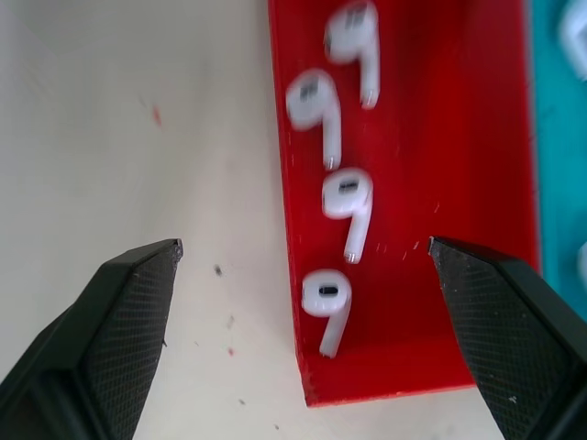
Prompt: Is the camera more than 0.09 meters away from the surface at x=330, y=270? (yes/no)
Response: Yes

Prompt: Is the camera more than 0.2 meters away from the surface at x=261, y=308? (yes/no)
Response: No

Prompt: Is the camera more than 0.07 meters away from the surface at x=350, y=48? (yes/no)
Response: Yes

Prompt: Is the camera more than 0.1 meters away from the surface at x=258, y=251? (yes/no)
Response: Yes

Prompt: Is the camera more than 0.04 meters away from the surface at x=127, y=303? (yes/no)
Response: Yes

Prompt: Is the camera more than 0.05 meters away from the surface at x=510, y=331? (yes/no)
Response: Yes

